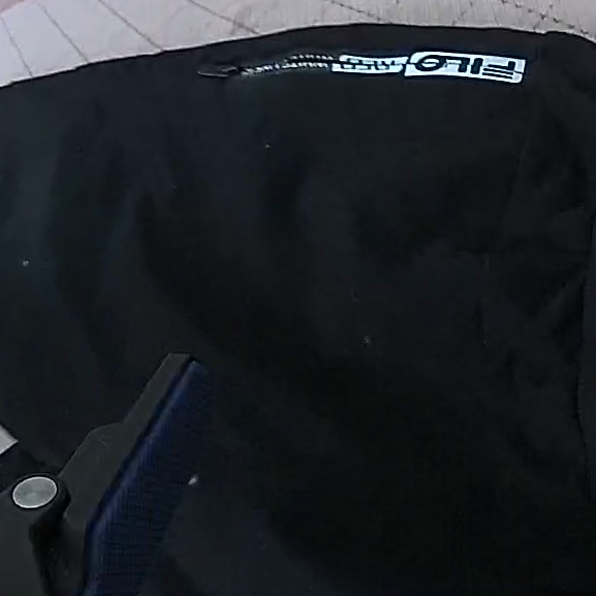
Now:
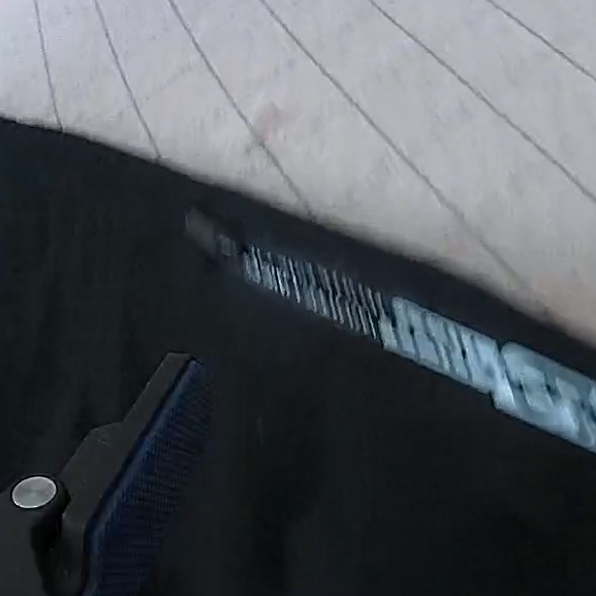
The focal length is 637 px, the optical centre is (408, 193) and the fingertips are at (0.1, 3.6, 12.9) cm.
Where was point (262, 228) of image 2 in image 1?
[250, 57]
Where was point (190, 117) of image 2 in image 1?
[188, 30]
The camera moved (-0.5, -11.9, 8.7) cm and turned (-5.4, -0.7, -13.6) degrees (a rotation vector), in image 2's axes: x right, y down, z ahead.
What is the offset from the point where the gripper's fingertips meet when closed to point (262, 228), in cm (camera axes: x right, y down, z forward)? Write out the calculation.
In image 1: (250, 57)
Lens distortion: small
Without the rotation = (250, 57) rotated by (5.4, 0.7, 13.6) degrees = (298, -40)
Shift in y = -40 − 228 = -268 px
Pixels from centre = -40 − 193 = -233 px
Depth = (focal length × move down − pixels from centre × move ahead) / shift = (637 × (-11.9) − (-233) × 8.7) / (-268) = (-7580.3 − (-2027.1)) / (-268) = -5553.2 / (-268) = 20.7 cm
Right of the camera = (x − centre x) × depth / focal length = (262 − 408) × 20.7 / 637 = -4.7 cm
Down from the camera = (y − centre y) × depth / focal length = (228 − 193) × 20.7 / 637 = 1.1 cm
Offset = (right, down, depth) − fingertips = (-4.7, 1.1, 20.7) − (0.1, 3.6, 12.9) = (-4.8, -2.5, 7.8) cm
Is that point where the fingertips would close? no
